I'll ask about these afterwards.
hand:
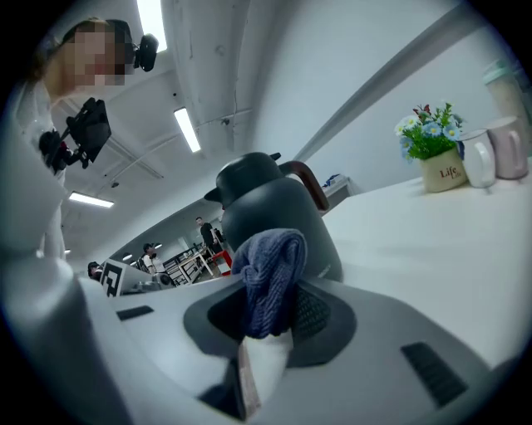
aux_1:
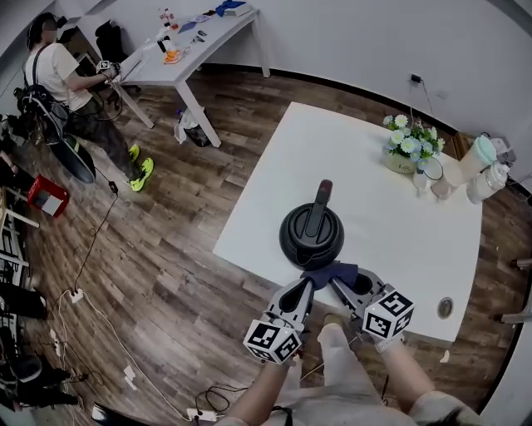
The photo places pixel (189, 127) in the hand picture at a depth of 1.8 meters.
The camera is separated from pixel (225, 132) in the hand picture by 3.2 meters.
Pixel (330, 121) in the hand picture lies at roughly 1.3 meters from the camera.
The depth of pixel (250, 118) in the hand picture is 2.8 meters.
